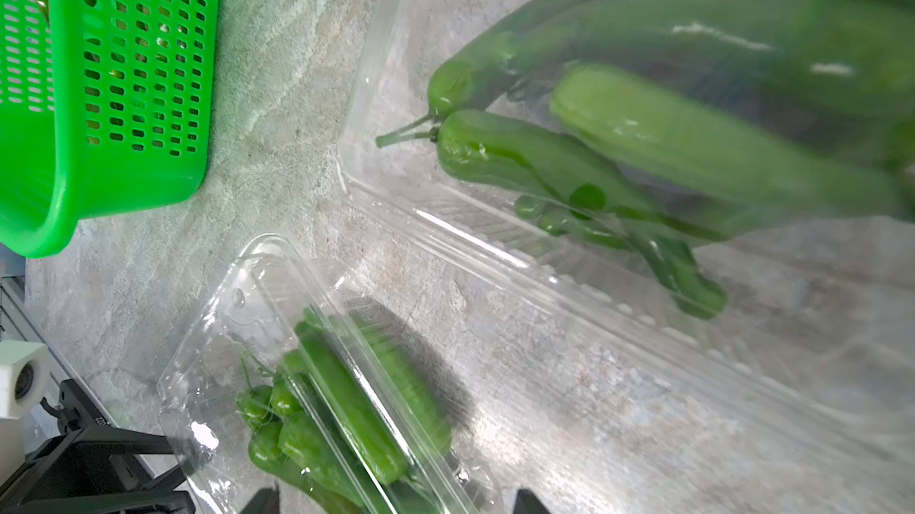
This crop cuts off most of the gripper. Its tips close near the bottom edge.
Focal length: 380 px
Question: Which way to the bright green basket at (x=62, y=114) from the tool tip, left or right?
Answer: Left, judging by the image.

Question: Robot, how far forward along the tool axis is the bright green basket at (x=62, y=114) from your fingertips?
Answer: About 12.3 cm along the axis.

